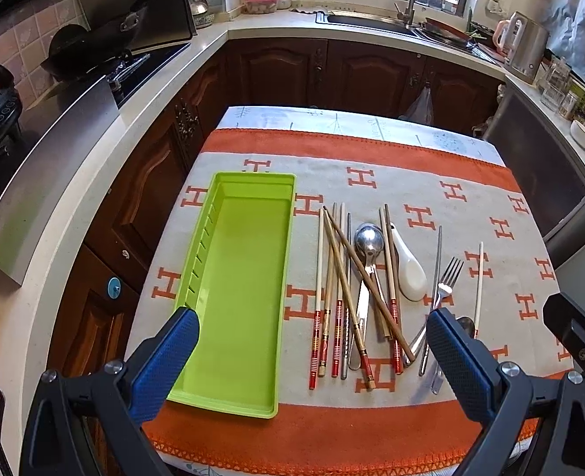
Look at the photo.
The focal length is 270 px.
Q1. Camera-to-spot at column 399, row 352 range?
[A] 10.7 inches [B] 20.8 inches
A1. [A]

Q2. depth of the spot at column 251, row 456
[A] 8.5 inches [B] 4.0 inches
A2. [A]

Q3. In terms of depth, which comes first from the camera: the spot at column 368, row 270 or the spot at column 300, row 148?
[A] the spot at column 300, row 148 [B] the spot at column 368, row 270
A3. [B]

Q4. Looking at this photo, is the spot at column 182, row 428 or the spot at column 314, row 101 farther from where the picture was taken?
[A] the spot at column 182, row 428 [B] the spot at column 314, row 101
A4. [B]

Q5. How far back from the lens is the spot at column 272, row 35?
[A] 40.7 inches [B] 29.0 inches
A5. [B]

